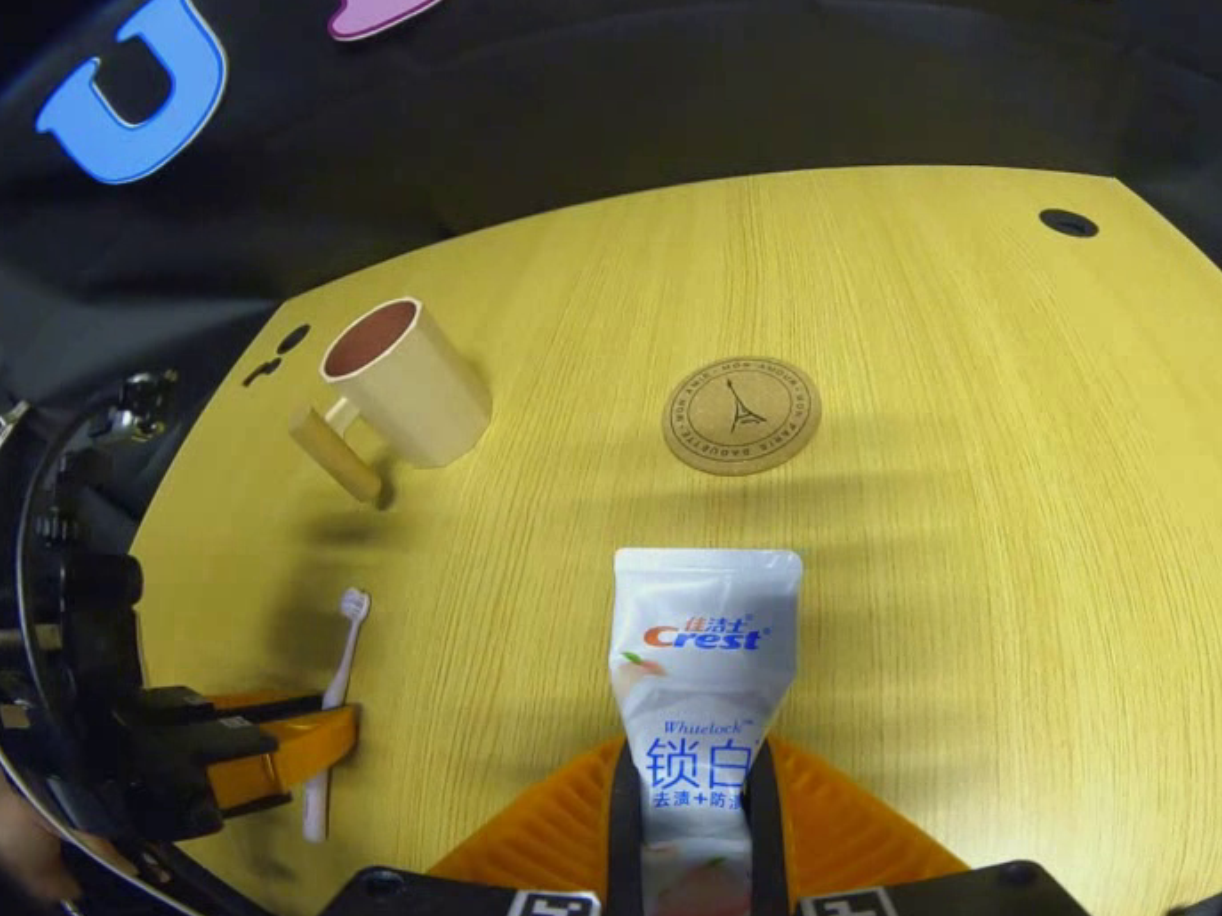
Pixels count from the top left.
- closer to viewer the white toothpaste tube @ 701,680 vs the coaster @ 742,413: the white toothpaste tube
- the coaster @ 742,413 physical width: 0.090 metres
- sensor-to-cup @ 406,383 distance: 0.298 metres
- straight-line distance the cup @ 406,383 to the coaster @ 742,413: 0.197 metres
